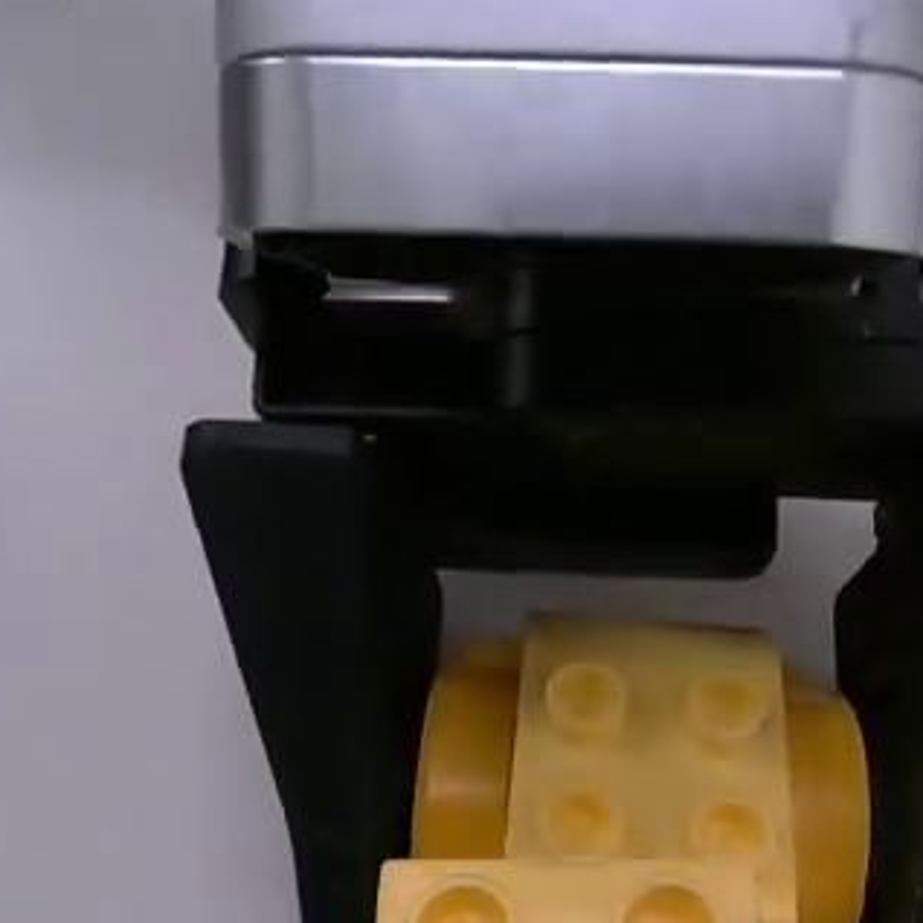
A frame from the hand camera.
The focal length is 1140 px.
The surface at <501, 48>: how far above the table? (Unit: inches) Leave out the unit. 4.8
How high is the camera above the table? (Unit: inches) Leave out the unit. 6.0
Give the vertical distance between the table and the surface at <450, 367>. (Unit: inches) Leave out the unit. 2.7
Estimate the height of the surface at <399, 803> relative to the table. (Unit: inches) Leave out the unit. 1.3
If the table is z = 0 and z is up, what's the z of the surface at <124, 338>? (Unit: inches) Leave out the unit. 0.0
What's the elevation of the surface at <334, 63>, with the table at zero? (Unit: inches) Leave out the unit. 4.8
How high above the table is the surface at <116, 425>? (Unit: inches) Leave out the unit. 0.0
